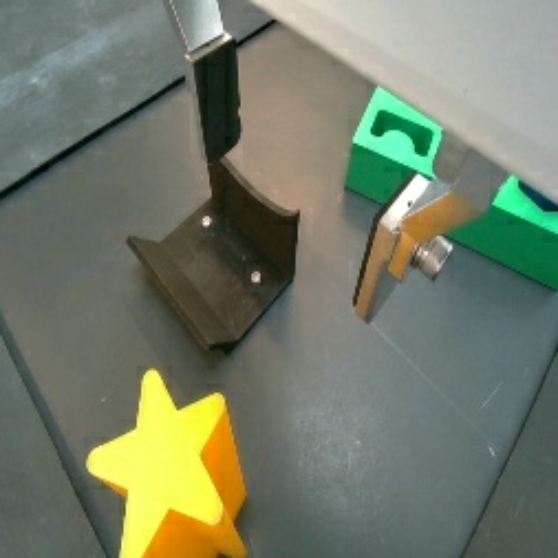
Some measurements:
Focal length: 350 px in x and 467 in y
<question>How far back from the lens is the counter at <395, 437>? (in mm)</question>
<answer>282 mm</answer>
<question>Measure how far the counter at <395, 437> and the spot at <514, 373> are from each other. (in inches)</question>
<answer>4.8 in</answer>
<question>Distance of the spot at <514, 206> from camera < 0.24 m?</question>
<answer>no</answer>
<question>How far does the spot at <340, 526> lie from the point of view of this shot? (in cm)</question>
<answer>25.3 cm</answer>
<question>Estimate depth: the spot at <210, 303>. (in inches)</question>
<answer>12.8 in</answer>
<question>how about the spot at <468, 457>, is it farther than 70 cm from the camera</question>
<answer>no</answer>
